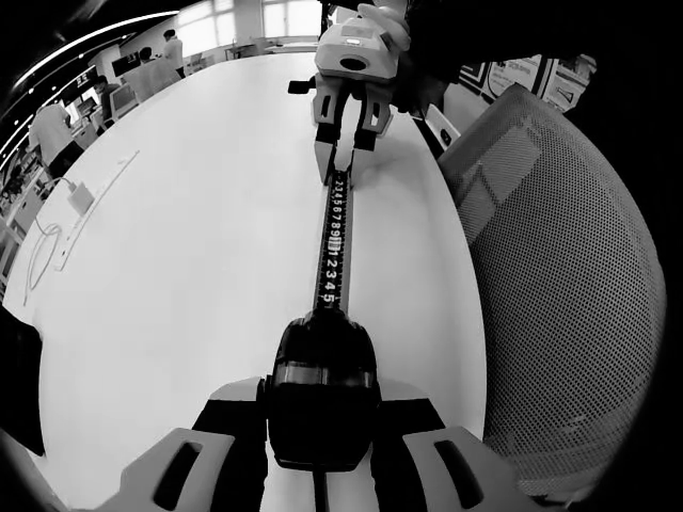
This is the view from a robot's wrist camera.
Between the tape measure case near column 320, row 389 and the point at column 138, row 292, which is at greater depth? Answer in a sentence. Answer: Of the tape measure case near column 320, row 389 and the point at column 138, row 292, the one sitting further away is the point at column 138, row 292.
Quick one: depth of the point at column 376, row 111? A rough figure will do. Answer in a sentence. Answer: Relative to the camera, the point at column 376, row 111 sits at a depth of 192 mm.
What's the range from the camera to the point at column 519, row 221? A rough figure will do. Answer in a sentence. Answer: The camera sees the point at column 519, row 221 at a depth of 183 mm.
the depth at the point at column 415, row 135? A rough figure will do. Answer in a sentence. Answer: In camera coordinates, the point at column 415, row 135 has a depth of 342 mm.
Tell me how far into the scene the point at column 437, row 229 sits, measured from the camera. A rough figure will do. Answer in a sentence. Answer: Measured from the camera, the point at column 437, row 229 is 227 mm away.
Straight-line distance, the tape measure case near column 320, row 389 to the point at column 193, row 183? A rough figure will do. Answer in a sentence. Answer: The tape measure case near column 320, row 389 and the point at column 193, row 183 are 295 mm apart.
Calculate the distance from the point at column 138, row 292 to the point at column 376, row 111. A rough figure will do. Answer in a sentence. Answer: From the point at column 138, row 292 to the point at column 376, row 111 it is 309 mm.
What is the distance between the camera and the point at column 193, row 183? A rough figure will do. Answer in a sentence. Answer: The camera is separated from the point at column 193, row 183 by 248 mm.
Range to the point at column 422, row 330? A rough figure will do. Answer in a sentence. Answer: The point at column 422, row 330 appears at a camera distance of 173 mm.
